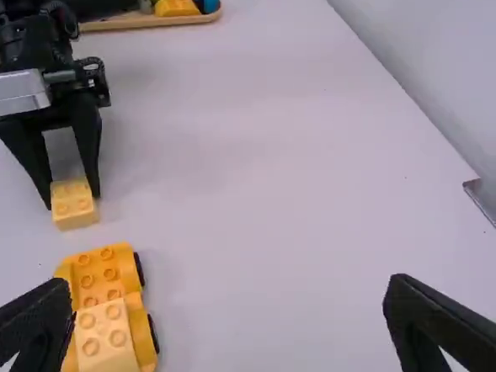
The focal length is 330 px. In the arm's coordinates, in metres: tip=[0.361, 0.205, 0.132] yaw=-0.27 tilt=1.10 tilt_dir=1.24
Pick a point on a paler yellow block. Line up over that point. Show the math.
Paler yellow block: at (73, 208)
Going straight down, the gripper lands at: (203, 367)
Gap right in the picture: about -0.111 m
Gap up in the picture: about 0.110 m
Picture right, in the arm's axes = (cos(yaw), sin(yaw)) = (cos(-0.27), sin(-0.27)) = (0.964, -0.267)
Picture up, in the arm's axes = (-sin(yaw), cos(yaw)) = (0.267, 0.964)
Move = gap right * picture right + gap up * picture up = -0.111 * (0.964, -0.267) + 0.110 * (0.267, 0.964) = (-0.078, 0.136) m
Target = tip + move = (0.361, 0.205) + (-0.078, 0.136) = (0.283, 0.341) m
Length of the move = sqrt((-0.078)^2 + 0.136^2) = 0.157 m
Lined up to begin with (within 0.02 m)? 0.157 >= 0.02, so no
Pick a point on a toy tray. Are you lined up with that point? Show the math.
Toy tray: at (131, 20)
Going straight down, the gripper lands at: (203, 367)
Gap right in the picture: about -0.114 m
Gap up in the picture: about 0.397 m
Picture right, in the arm's axes = (cos(yaw), sin(yaw)) = (cos(-0.27), sin(-0.27)) = (0.964, -0.267)
Picture up, in the arm's axes = (-sin(yaw), cos(yaw)) = (0.267, 0.964)
Move = gap right * picture right + gap up * picture up = -0.114 * (0.964, -0.267) + 0.397 * (0.267, 0.964) = (-0.004, 0.413) m
Target = tip + move = (0.361, 0.205) + (-0.004, 0.413) = (0.357, 0.618) m
Length of the move = sqrt((-0.004)^2 + 0.413^2) = 0.413 m
Lined up (within 0.02 m)? 0.413 >= 0.02, so no
